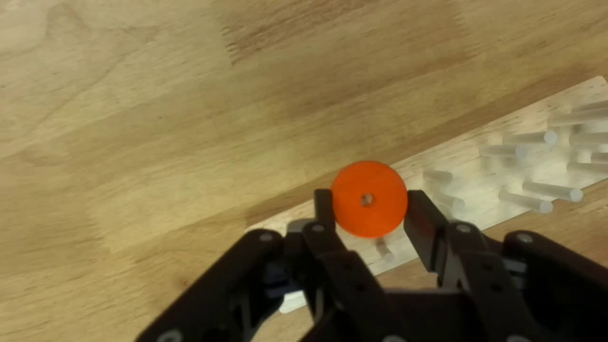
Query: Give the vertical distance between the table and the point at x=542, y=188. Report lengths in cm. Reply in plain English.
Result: Its height is 1.7 cm.
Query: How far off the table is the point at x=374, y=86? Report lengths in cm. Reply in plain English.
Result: Its height is 0.0 cm.
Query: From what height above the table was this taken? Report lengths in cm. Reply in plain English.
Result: The camera is at 20.5 cm.
